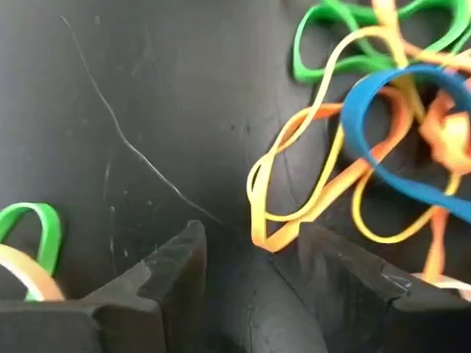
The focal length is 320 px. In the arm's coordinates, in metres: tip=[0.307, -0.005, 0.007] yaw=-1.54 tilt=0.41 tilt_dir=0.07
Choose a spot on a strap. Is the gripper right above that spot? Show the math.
Strap: pixel (18, 263)
Spot straight below the gripper: (251, 231)
Offset right in the picture ≈ -0.084 m
Offset up in the picture ≈ -0.010 m
Picture right, in the arm's axes = (cos(yaw), sin(yaw)) = (cos(-1.54), sin(-1.54)) = (0.031, -1.000)
Picture up, in the arm's axes = (-sin(yaw), cos(yaw)) = (1.000, 0.031)
Move = offset right * picture right + offset up * picture up = -0.084 * (0.031, -1.000) + (-0.010) * (1.000, 0.031) = (-0.013, 0.084) m
Goal = tip + move = (0.307, -0.005) + (-0.013, 0.084) = (0.294, 0.079) m
Distance to move = sqrt((-0.013)^2 + 0.084^2) = 0.085 m
Lined up (within 0.02 m)? 0.085 >= 0.02, so no
